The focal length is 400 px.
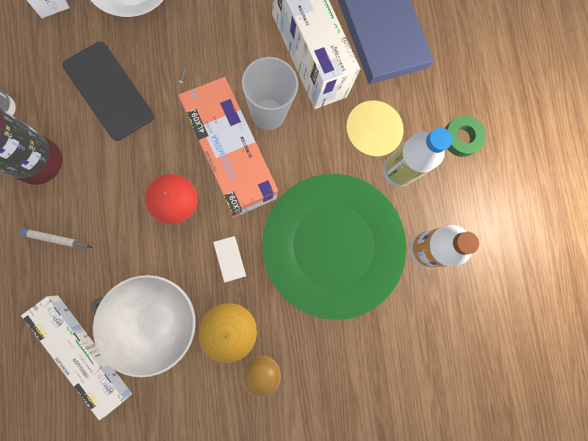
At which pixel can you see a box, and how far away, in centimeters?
[76, 356], 55.9 centimeters

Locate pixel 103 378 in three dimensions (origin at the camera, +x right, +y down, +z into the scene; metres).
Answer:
(-0.266, 0.220, 0.559)

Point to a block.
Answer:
(229, 259)

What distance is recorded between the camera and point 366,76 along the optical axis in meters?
0.694

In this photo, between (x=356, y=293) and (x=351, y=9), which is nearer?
(x=356, y=293)

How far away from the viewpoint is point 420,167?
0.563 m

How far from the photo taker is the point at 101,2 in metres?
0.656

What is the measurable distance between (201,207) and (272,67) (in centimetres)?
24.0

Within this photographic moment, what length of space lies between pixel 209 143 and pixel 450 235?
36.9cm

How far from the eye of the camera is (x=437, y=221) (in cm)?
67.2

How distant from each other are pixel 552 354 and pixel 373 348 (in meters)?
0.300

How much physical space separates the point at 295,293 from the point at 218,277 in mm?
122

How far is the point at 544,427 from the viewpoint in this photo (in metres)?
0.640

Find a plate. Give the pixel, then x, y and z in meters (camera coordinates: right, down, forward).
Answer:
(334, 246), at (0.065, 0.042, 0.646)

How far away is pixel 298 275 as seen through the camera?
2.069 feet

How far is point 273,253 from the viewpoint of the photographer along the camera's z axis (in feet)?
2.056

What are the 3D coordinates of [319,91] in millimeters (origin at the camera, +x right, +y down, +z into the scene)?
(39, -200, 618)

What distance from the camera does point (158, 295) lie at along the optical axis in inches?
23.94

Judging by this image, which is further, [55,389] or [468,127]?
[468,127]

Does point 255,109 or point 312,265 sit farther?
point 312,265
